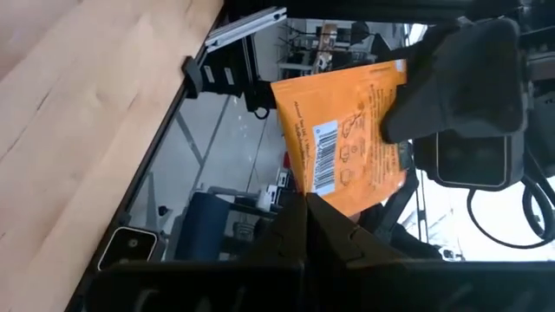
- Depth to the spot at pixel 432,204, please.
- around 124.2in
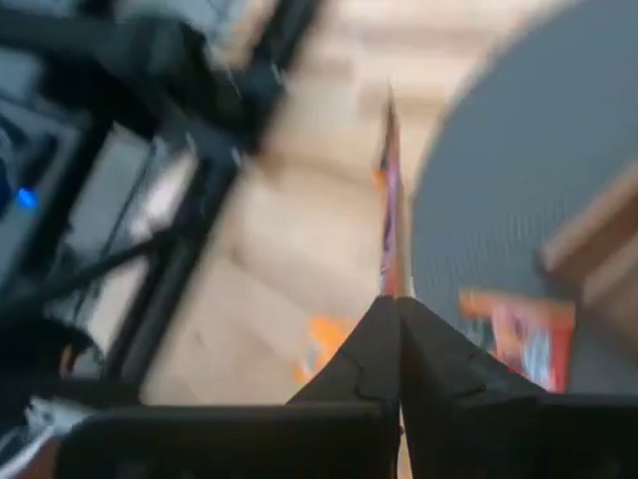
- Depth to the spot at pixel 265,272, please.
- around 17.9in
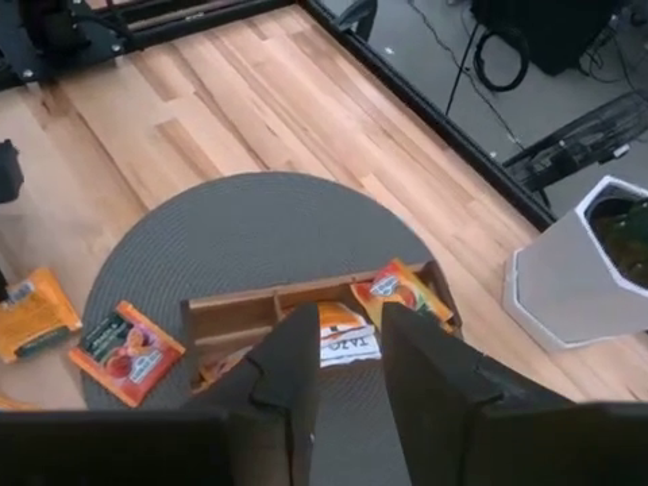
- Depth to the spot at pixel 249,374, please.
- around 2.6in
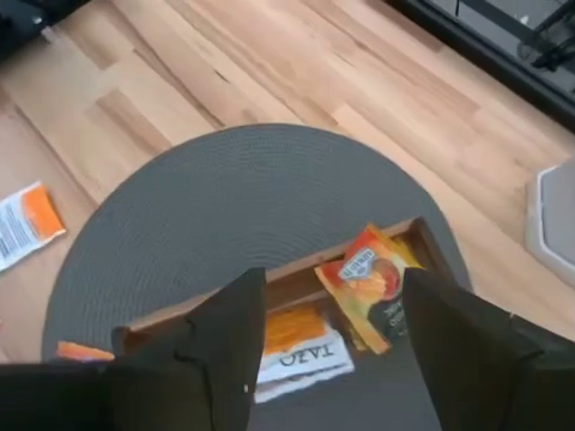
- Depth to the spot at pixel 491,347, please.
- around 2.6in
